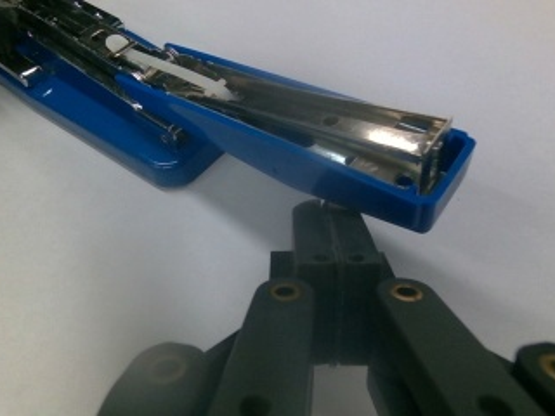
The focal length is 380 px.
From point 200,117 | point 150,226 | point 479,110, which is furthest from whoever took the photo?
point 479,110

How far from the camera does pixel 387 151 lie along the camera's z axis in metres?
0.077

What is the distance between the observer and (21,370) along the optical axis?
0.108 meters

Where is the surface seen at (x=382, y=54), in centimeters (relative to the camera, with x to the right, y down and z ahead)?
(5.1, -7.5, 18.1)

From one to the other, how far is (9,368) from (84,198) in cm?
5.9

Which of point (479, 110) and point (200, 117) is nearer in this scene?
point (200, 117)

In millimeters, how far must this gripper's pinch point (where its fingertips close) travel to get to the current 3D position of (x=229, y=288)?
34

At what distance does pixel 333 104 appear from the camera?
0.087 metres

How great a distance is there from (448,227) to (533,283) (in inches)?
1.17

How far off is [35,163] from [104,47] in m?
0.054

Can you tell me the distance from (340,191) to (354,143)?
0.036ft

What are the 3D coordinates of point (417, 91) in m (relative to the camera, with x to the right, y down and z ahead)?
(0.062, -0.052, 0.165)

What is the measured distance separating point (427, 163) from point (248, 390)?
54mm

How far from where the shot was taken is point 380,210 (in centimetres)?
7.9

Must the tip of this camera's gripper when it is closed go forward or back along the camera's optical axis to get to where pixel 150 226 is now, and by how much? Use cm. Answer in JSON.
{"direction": "forward", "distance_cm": 2.1}

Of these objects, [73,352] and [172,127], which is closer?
[73,352]

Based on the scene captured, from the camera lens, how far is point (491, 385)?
0.047 m

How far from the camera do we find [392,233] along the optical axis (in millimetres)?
126

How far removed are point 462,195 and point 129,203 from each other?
0.120 meters

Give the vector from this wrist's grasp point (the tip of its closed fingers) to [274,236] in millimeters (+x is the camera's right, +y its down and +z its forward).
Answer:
(-13, 3, 16)

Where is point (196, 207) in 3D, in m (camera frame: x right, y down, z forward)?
(-0.029, 0.000, 0.136)

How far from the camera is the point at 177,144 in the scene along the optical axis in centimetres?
13.5

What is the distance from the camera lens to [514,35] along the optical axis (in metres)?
0.185

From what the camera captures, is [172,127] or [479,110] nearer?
[172,127]

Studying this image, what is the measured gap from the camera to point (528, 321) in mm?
107

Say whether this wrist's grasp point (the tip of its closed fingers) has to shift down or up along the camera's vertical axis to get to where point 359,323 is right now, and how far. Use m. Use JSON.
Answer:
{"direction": "down", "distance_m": 0.017}

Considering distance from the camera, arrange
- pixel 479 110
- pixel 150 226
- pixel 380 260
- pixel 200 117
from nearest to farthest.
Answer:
pixel 380 260 < pixel 200 117 < pixel 150 226 < pixel 479 110
